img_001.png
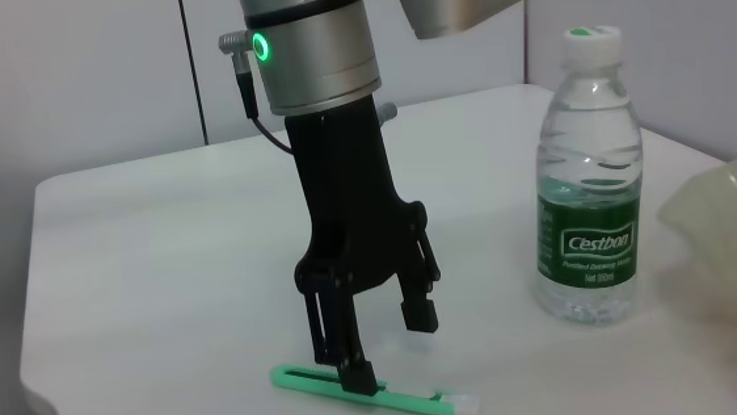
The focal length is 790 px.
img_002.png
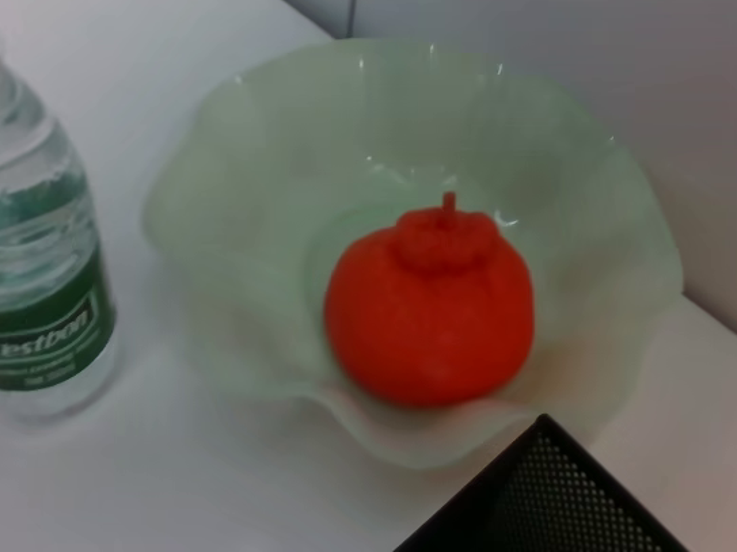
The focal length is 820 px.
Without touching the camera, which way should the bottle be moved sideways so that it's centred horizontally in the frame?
right

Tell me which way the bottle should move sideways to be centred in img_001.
left

